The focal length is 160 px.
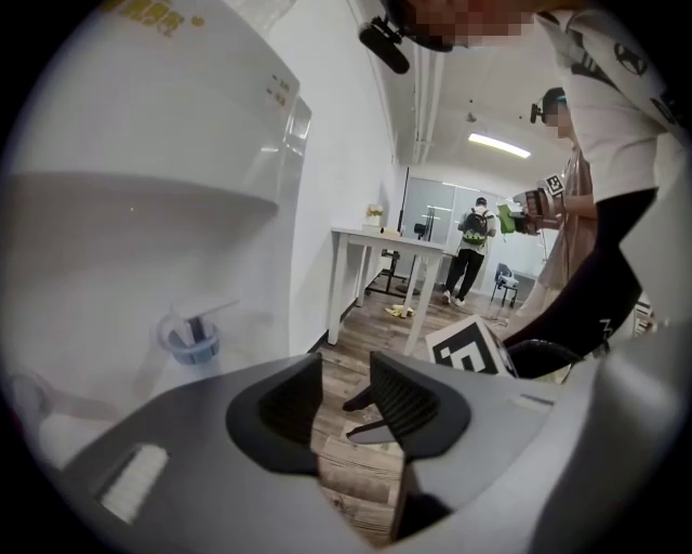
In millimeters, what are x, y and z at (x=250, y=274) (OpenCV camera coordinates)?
(-67, 0, 101)

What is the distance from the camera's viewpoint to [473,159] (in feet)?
8.701

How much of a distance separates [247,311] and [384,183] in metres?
2.300

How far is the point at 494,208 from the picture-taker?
2748 mm

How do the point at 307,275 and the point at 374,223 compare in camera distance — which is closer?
the point at 307,275

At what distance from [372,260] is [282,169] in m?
2.082

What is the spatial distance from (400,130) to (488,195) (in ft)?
7.705

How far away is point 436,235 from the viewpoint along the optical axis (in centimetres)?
328.5

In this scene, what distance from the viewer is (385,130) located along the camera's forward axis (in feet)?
4.830

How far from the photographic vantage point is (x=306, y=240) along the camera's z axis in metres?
0.639

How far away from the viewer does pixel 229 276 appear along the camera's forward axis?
0.089m

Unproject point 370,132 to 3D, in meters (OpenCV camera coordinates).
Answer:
(0.177, -1.140, 1.055)

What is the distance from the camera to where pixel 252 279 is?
0.104 m

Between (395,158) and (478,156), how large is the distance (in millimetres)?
2208

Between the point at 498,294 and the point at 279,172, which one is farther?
the point at 498,294

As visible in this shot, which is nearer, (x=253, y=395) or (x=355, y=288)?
(x=253, y=395)

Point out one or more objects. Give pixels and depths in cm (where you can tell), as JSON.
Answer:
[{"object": "white table", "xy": [378, 243], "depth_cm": 79.6}, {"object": "standing person", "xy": [474, 234]}]

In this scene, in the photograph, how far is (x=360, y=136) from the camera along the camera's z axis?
2.949ft
